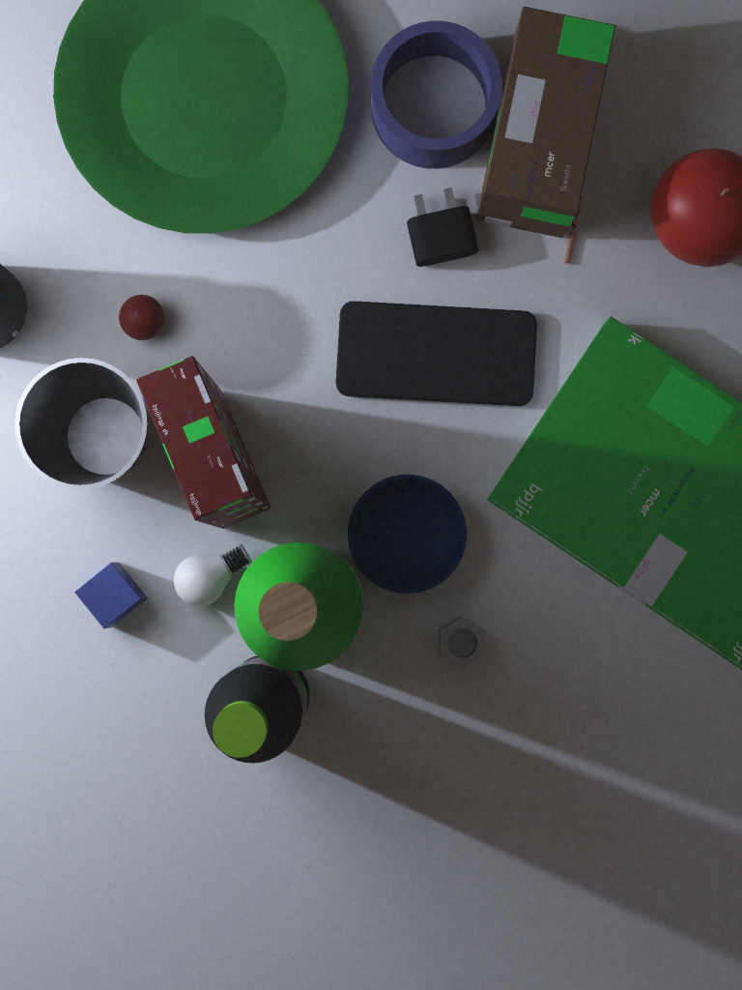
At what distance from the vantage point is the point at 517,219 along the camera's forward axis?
1046 millimetres

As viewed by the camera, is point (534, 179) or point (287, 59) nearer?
point (534, 179)

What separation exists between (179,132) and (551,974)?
0.660 m

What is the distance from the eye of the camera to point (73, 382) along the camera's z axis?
1010 mm

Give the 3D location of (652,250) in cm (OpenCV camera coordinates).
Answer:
(20.5, -17.7, 107.1)

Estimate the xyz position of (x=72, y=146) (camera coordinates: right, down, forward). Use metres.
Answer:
(-0.213, -0.249, 1.053)

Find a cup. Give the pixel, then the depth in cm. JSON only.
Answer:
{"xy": [81, 423], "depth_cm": 106.0}

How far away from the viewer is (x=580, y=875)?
1.047m

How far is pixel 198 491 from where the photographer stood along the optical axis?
2.908ft

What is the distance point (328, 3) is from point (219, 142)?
13.1 cm

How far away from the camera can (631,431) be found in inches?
40.82

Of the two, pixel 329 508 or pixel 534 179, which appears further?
pixel 329 508

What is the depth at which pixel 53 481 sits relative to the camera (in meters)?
0.967

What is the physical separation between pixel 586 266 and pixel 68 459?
1.307ft

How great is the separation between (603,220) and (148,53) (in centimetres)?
35.4

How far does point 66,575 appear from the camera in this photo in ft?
3.473

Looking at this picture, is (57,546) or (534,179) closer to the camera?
(534,179)

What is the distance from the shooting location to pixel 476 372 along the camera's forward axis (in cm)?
105.8
